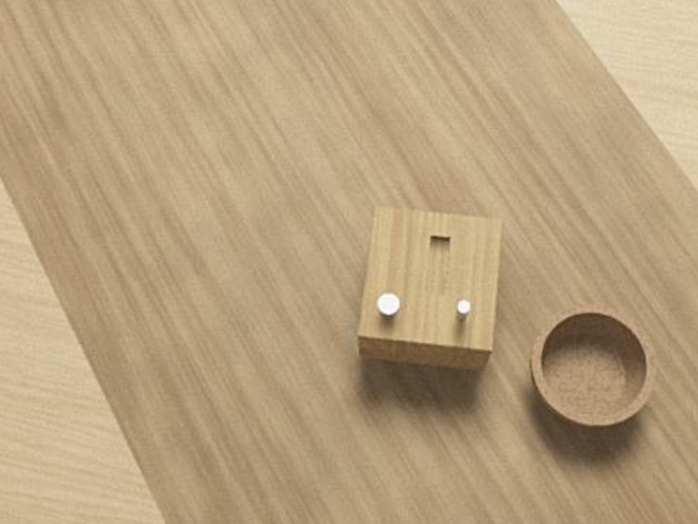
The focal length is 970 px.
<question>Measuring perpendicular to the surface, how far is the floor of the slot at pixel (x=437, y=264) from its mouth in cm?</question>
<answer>Approx. 0.5 cm</answer>
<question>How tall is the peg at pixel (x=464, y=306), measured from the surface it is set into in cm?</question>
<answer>Approx. 1.8 cm</answer>
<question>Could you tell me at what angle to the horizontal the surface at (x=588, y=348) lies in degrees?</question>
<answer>Approx. 0 degrees</answer>
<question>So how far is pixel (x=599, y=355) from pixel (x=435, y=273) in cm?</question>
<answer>Approx. 10.1 cm</answer>
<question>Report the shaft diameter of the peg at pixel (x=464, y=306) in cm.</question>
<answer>Approx. 0.6 cm</answer>
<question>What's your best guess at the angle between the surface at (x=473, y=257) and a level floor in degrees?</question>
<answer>Approx. 0 degrees</answer>
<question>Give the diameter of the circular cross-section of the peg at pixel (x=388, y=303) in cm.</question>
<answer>Approx. 1.0 cm</answer>
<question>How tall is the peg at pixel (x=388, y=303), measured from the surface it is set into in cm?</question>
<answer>Approx. 1.0 cm</answer>
